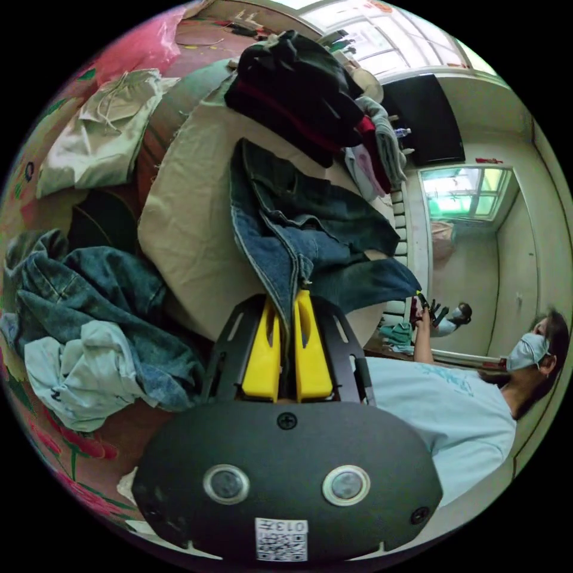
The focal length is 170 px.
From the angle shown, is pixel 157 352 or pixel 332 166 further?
pixel 332 166

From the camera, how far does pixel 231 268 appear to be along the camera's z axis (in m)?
0.327

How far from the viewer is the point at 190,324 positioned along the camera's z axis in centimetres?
30.1

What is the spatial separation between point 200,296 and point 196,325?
6.1 centimetres

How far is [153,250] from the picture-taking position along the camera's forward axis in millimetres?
225

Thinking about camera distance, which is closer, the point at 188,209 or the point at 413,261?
the point at 188,209

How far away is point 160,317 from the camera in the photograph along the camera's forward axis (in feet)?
0.788

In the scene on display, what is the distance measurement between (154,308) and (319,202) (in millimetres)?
485

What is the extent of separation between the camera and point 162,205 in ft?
0.717

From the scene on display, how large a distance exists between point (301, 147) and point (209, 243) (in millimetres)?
423

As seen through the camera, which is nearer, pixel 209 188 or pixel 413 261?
pixel 209 188

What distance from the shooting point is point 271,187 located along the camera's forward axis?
0.327 meters

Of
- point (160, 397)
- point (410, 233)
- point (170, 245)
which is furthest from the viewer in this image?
point (410, 233)

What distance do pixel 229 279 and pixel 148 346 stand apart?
0.658 ft

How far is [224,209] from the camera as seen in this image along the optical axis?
0.987 ft

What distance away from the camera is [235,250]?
328mm

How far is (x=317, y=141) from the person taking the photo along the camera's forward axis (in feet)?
1.255

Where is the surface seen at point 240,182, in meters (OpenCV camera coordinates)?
(-0.096, -0.218, 0.286)

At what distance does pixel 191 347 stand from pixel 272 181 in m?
0.391

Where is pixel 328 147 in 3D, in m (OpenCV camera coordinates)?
(0.125, -0.453, 0.402)

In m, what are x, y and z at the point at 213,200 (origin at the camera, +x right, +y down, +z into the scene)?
(-0.149, -0.179, 0.284)

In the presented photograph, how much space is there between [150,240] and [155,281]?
0.234 feet

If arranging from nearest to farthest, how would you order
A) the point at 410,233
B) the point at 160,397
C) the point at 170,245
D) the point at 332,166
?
1. the point at 160,397
2. the point at 170,245
3. the point at 332,166
4. the point at 410,233
